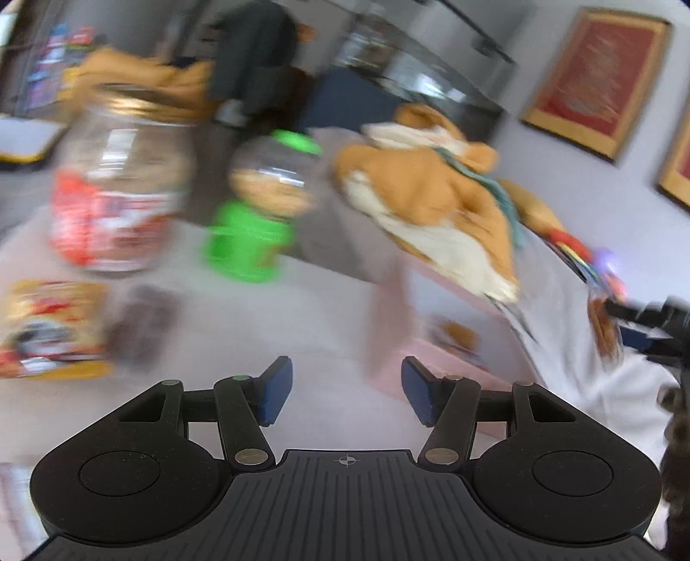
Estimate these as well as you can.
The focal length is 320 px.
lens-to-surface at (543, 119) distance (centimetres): 129.8
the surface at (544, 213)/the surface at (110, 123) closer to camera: surface at (110, 123)
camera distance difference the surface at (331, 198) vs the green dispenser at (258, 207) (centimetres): 81.6
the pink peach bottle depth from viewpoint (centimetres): Not in view.
